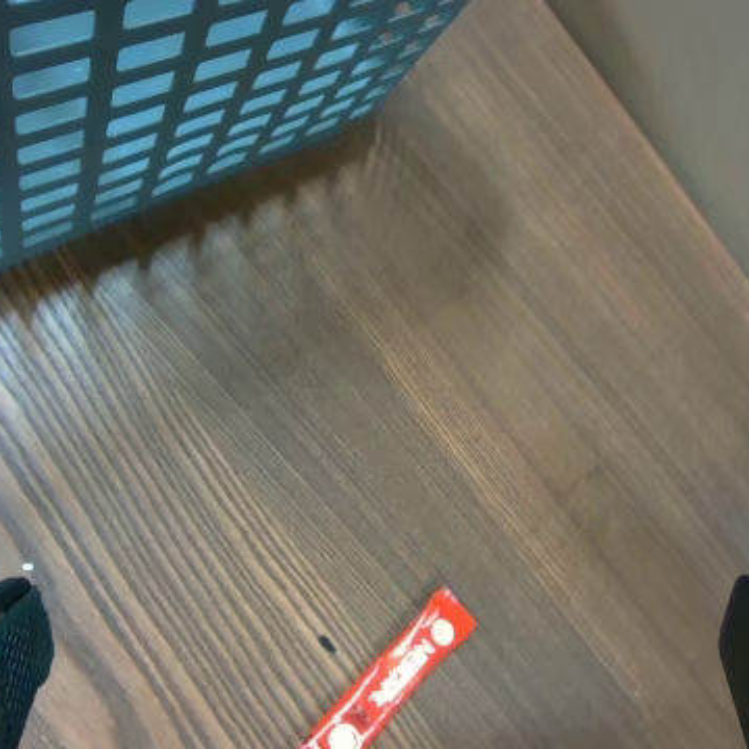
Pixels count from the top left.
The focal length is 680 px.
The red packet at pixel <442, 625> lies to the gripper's right.
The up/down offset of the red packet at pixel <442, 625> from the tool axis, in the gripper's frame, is 25.1 centimeters down.
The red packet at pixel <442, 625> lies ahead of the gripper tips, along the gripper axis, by 23.7 centimeters.
